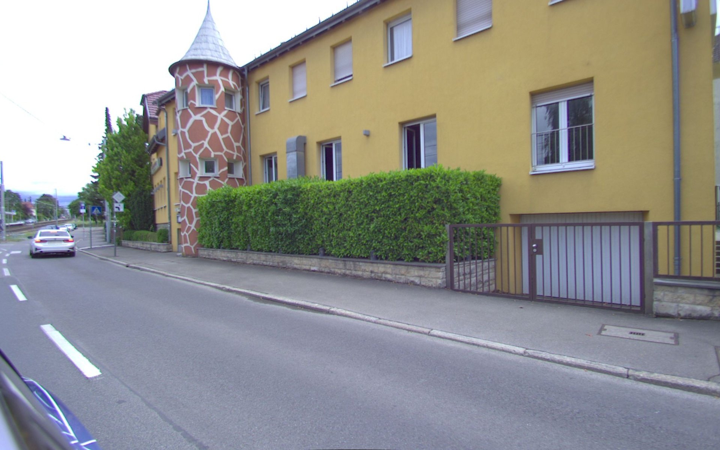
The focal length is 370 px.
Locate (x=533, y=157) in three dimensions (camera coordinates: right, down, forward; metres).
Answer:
(4.38, -1.58, 9.17)

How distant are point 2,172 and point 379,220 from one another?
56476mm

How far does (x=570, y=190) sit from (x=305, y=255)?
7.11 metres

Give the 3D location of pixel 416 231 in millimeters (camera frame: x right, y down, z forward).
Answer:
(1379, 163, 8370)

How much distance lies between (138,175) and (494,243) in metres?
24.9

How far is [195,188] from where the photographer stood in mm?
16015

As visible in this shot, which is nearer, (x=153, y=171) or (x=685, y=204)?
(x=685, y=204)

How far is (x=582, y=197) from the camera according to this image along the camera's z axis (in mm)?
8383

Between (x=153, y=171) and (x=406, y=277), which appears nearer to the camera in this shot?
(x=406, y=277)

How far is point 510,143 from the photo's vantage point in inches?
369

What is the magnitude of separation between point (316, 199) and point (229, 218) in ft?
16.0

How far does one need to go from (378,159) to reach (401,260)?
4469 millimetres

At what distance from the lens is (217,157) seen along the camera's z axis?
1612 cm

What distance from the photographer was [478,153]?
9975mm

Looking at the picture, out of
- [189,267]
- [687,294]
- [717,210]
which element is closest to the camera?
[687,294]

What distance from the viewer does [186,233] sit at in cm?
1623

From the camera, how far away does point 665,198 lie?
742 centimetres

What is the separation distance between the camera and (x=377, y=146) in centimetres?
1225

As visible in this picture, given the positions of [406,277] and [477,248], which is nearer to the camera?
[406,277]

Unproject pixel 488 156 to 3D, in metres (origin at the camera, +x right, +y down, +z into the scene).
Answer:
(3.51, -1.71, 9.79)

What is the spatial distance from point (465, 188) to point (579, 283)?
366 cm

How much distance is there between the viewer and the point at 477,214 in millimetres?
8669

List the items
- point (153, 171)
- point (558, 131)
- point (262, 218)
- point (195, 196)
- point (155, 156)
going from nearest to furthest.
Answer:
1. point (558, 131)
2. point (262, 218)
3. point (195, 196)
4. point (155, 156)
5. point (153, 171)
